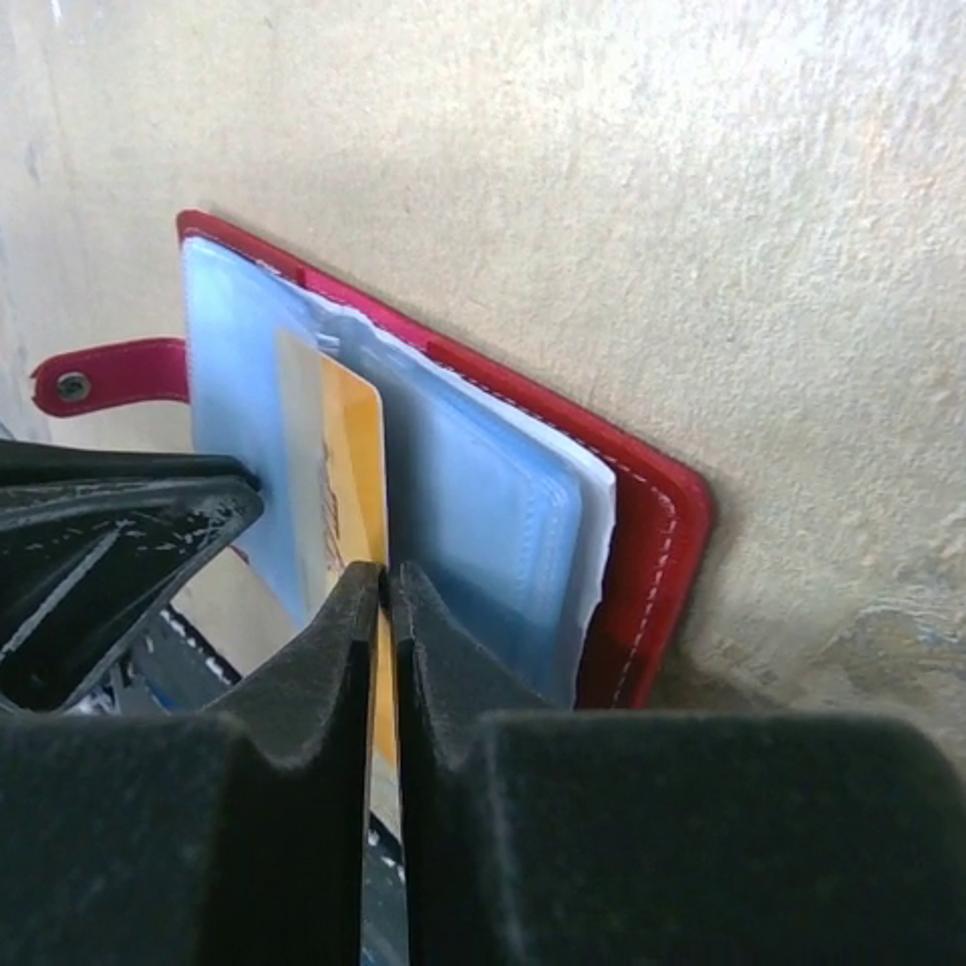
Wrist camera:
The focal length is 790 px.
Question: How far is the red card holder at <665, 504> laterally from where the fingertips are? Give it in mm. Number only. Positive means left.
Answer: -39

Question: distance from camera to the red card holder at <665, 504>? Give it in mm. Number only.
Answer: 109

